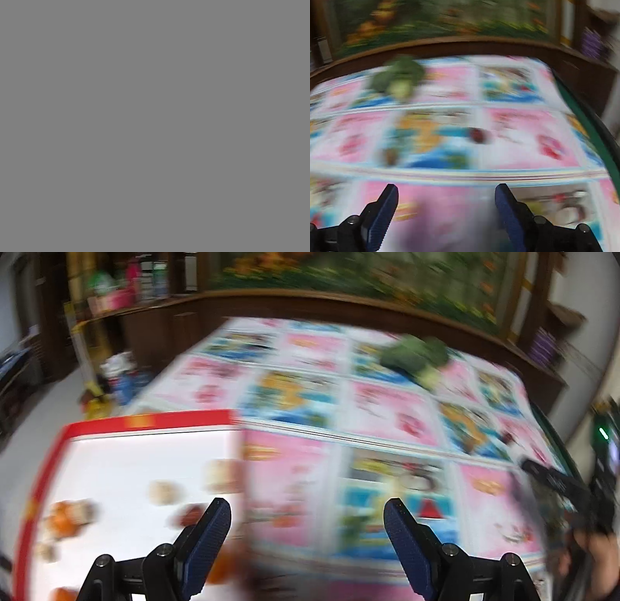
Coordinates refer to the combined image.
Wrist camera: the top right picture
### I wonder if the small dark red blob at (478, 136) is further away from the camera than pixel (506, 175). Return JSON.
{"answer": true}

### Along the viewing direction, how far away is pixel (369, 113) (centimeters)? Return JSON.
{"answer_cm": 27.6}

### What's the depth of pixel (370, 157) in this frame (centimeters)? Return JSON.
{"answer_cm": 19.1}

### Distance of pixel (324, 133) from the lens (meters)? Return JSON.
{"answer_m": 0.234}

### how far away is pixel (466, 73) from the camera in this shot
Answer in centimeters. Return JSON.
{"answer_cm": 36.1}

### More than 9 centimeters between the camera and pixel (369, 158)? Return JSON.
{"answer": true}

